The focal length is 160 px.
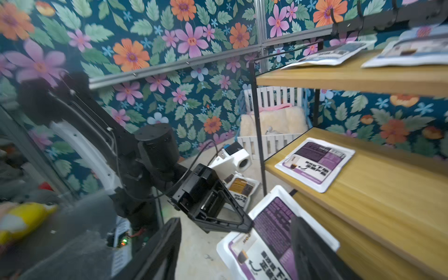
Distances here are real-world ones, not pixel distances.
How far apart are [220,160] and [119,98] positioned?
0.61 m

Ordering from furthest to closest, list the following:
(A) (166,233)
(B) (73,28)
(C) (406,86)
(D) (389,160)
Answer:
1. (B) (73,28)
2. (D) (389,160)
3. (C) (406,86)
4. (A) (166,233)

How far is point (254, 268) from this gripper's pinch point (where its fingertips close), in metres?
0.13

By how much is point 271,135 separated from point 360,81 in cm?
41.2

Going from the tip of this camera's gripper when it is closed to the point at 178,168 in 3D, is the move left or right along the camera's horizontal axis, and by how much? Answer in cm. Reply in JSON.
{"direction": "left", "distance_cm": 9.6}

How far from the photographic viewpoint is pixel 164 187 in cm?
28.5

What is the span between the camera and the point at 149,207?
0.48 m

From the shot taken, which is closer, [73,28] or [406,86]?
[406,86]

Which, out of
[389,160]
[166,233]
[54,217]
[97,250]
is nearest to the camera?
[166,233]

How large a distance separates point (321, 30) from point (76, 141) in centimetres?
82.6

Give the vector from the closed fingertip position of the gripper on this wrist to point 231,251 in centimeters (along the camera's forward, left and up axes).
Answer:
(10.2, 0.0, -8.4)

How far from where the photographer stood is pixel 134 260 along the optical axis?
0.07 m

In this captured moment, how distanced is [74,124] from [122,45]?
0.40 meters

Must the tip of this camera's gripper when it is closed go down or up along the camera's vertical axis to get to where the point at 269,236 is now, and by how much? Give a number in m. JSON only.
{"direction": "down", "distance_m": 0.066}

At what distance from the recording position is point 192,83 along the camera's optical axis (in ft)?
2.50

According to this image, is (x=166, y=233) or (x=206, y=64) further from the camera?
(x=206, y=64)

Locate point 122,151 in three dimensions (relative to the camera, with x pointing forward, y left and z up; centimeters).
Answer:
(30.8, 21.5, -2.7)

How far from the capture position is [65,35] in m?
0.52

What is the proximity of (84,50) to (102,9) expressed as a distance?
0.479 feet

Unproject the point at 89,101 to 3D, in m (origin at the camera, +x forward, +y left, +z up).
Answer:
(0.328, 0.298, 0.069)

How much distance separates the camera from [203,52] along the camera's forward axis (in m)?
0.74

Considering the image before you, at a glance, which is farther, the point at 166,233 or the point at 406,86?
the point at 406,86

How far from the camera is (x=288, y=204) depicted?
0.22m

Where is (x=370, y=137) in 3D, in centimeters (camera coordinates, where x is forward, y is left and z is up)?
(58.8, -52.0, -0.3)

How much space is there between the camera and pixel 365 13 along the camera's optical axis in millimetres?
482

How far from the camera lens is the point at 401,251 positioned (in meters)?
0.17

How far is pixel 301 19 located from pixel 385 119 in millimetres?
474
